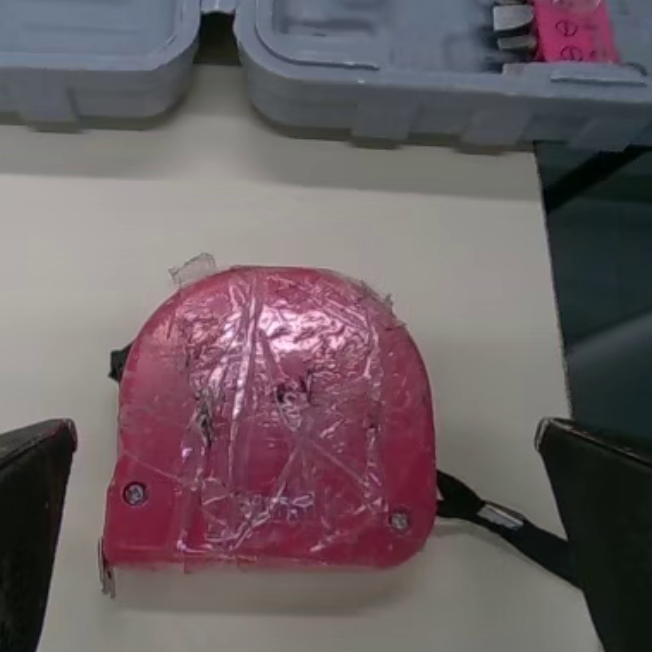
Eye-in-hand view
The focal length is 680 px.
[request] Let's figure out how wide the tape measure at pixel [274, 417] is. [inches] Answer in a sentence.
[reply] The span of the tape measure at pixel [274, 417] from edge to edge is 2.2 inches.
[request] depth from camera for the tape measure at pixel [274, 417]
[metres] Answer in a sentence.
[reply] The tape measure at pixel [274, 417] is at a depth of 0.121 metres.
